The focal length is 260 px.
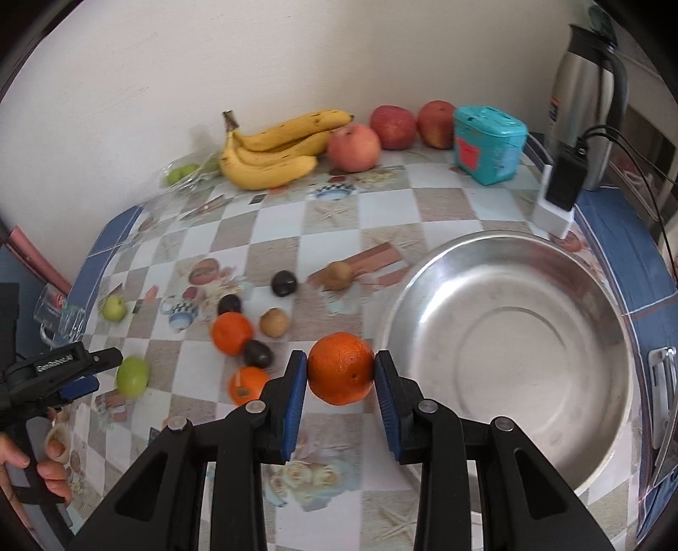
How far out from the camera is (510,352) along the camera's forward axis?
0.571 ft

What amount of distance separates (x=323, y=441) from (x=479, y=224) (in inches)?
10.13

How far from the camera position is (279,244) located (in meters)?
0.287

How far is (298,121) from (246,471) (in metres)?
0.416

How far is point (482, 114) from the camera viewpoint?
0.721ft

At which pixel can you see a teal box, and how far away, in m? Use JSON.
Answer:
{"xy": [487, 143], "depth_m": 0.224}

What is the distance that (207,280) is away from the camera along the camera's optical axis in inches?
11.40

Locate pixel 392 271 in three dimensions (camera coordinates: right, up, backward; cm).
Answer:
(5.1, 1.9, -23.8)

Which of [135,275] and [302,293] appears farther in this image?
[135,275]

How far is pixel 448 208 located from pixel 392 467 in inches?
10.26

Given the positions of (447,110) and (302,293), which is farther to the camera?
(447,110)

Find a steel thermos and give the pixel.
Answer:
[589, 97]

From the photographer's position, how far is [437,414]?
0.068 metres

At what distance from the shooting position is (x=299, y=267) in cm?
26.4

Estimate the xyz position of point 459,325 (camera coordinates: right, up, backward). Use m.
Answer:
(0.100, -0.028, -0.197)

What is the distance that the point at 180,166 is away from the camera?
0.443 metres

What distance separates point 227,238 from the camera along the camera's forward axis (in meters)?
0.317

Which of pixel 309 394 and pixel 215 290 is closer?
pixel 309 394

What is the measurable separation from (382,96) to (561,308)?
0.410m

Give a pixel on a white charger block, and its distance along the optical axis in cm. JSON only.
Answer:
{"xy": [553, 220], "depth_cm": 20.8}

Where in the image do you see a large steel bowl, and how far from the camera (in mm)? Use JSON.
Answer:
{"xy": [526, 360], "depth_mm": 166}
